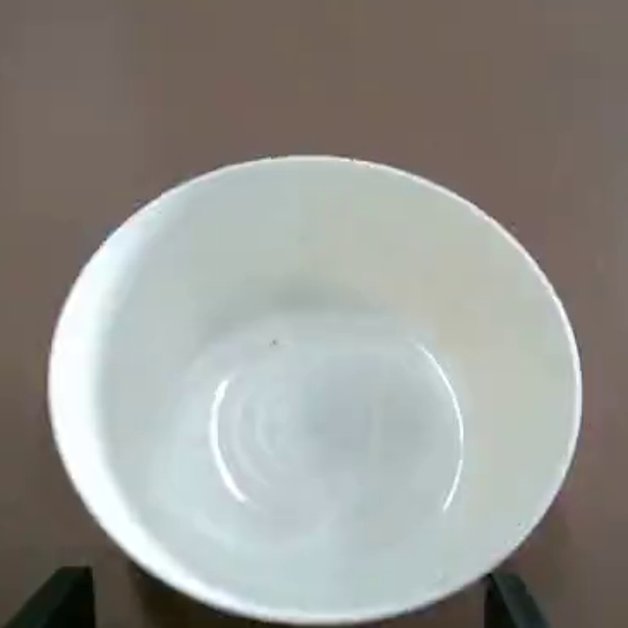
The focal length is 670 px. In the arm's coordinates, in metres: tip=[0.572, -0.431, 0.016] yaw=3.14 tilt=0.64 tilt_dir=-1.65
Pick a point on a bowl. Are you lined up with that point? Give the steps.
Bowl: pixel (313, 388)
Going straight down, the gripper lands at: (293, 580)
Error right in the picture ≈ 0.004 m
Error up in the picture ≈ 0.057 m
Picture right, in the arm's axes = (cos(yaw), sin(yaw)) = (cos(3.14), sin(3.14)) = (-1.000, 0.002)
Picture up, in the arm's axes = (-sin(yaw), cos(yaw)) = (-0.002, -1.000)
Move = error right × picture right + error up × picture up = 0.004 × (-1.000, 0.002) + 0.057 × (-0.002, -1.000) = (-0.004, -0.057) m
Goal = tip + move = (0.572, -0.431) + (-0.004, -0.057) = (0.568, -0.488) m
Distance to move = √((-0.004)² + (-0.057)²) = 0.057 m
Lined up (within 0.02 m)? 0.057 ≥ 0.02, so no
